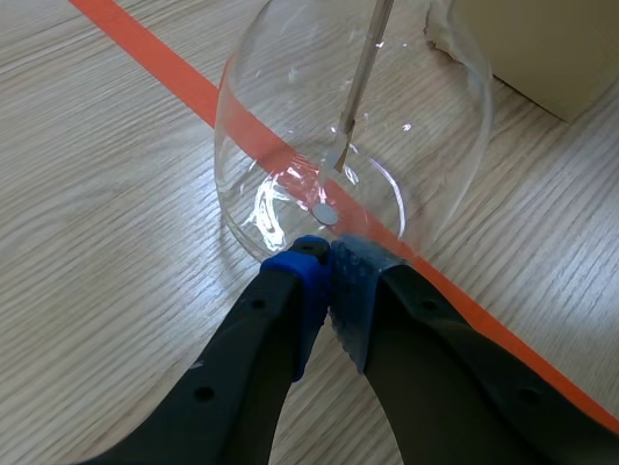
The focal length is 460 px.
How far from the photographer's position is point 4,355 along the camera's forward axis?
15.5cm

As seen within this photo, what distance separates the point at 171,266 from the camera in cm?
18.0

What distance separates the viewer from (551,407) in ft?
0.21

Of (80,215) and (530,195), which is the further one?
(530,195)

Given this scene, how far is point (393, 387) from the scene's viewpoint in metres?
0.10

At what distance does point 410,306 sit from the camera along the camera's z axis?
0.09 m

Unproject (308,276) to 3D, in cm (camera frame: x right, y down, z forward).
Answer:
(0.0, 1.1, 11.0)

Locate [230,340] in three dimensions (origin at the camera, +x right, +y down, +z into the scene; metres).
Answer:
(-0.014, 0.019, 0.081)

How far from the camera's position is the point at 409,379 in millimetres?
92

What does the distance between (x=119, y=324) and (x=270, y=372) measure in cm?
10.4

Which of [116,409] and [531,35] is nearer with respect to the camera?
[116,409]

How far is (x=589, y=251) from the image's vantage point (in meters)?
0.21

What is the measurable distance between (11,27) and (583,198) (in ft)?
1.02

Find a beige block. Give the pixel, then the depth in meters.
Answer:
(569,30), 0.228 meters

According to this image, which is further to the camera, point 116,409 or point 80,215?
point 80,215

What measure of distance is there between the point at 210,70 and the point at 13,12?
0.384 feet

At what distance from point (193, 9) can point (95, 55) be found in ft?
0.21

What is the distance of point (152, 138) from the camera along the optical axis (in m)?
0.21
